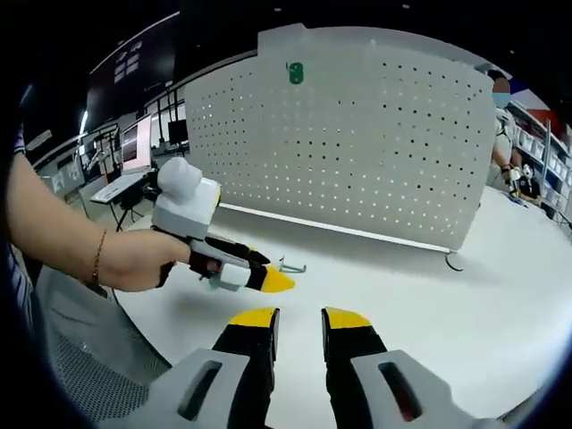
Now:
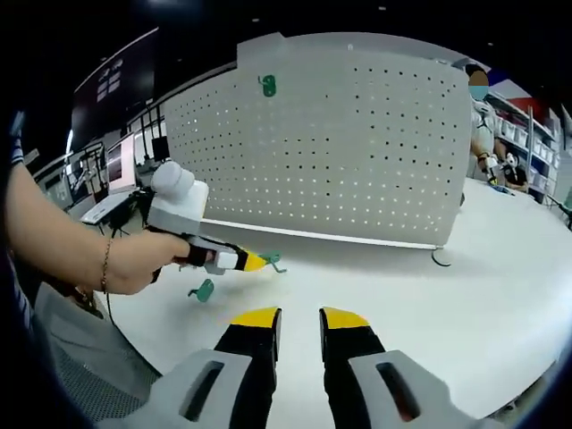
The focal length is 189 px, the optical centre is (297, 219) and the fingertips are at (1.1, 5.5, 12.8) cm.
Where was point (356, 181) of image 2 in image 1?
[378, 177]
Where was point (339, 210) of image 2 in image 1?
[359, 204]
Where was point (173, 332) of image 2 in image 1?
[176, 324]
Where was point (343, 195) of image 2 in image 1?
[365, 189]
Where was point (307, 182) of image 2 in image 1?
[329, 173]
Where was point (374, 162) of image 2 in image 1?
[398, 159]
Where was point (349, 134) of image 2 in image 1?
[373, 129]
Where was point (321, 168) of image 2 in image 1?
[343, 160]
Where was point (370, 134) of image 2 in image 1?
[396, 131]
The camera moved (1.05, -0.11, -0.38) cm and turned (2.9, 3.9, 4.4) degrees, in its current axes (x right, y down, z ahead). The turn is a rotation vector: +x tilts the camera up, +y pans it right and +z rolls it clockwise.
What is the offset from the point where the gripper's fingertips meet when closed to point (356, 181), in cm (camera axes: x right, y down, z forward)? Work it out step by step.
Same point in image 1: (378, 177)
Lens distortion: small
With the camera's turn undone = (378, 177) rotated by (-2.9, -3.9, -4.4) degrees = (360, 182)
Shift in x = 360 - 356 = 4 px, too small to triangulate
Depth ≈ 32.3 cm
Right of the camera ≈ 10.5 cm
Down from the camera ≈ -6.8 cm
From the fingertips = (right, down, depth) - fingertips = (10.5, -6.8, 32.3) - (1.1, 5.5, 12.8) = (9.4, -12.3, 19.5) cm
Is that point where the fingertips would close? no
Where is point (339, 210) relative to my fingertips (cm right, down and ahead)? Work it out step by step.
Same point in image 1: (359, 204)
Lens distortion: small
With the camera's turn undone = (359, 204) rotated by (-2.9, -3.9, -4.4) degrees = (344, 210)
Shift in x = 344 - 339 = 5 px, too small to triangulate
Depth ≈ 36.1 cm
Right of the camera = (x - centre x) · depth / focal length = (339 - 297) · 36.1 / 189 = 8.0 cm
Down from the camera = (y - centre y) · depth / focal length = (210 - 219) · 36.1 / 189 = -1.7 cm
From the fingertips = (right, down, depth) - fingertips = (8.0, -1.7, 36.1) - (1.1, 5.5, 12.8) = (6.9, -7.2, 23.3) cm
Is that point where the fingertips would close? no
